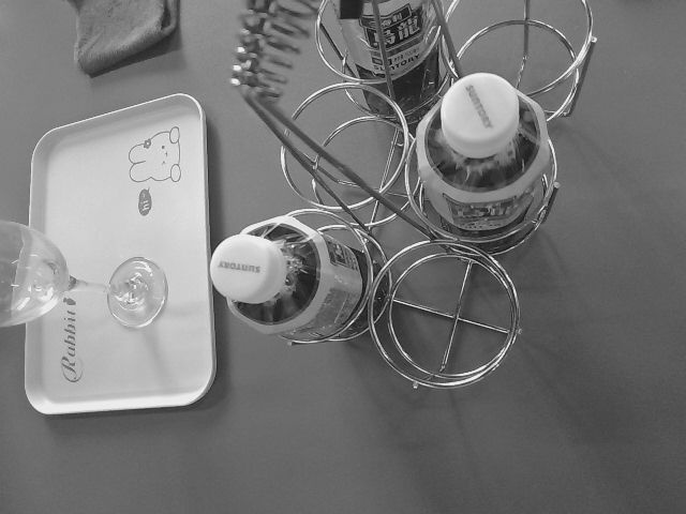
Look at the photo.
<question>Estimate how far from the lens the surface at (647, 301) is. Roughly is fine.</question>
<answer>356 mm.</answer>
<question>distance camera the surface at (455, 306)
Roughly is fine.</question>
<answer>398 mm.</answer>
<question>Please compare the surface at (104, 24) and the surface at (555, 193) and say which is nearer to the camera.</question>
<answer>The surface at (555, 193) is nearer the lens.</answer>
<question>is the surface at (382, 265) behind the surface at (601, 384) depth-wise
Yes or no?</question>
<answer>Yes.</answer>
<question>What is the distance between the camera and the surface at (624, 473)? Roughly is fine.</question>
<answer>Roughly 343 mm.</answer>
